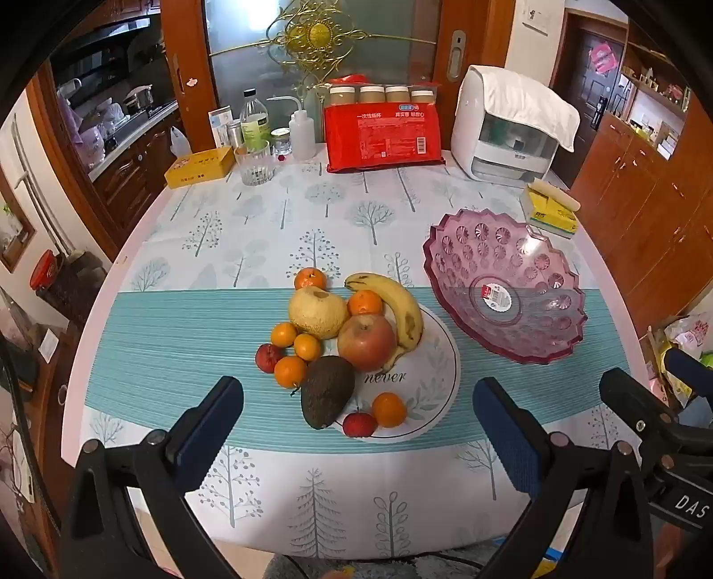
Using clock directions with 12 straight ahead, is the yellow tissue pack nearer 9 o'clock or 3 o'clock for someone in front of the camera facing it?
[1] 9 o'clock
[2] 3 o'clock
[1]
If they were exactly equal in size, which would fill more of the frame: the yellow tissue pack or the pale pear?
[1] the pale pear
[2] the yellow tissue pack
[1]
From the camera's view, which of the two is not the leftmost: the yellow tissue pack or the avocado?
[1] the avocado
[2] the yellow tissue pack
[2]
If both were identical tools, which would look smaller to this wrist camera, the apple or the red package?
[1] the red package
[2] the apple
[1]
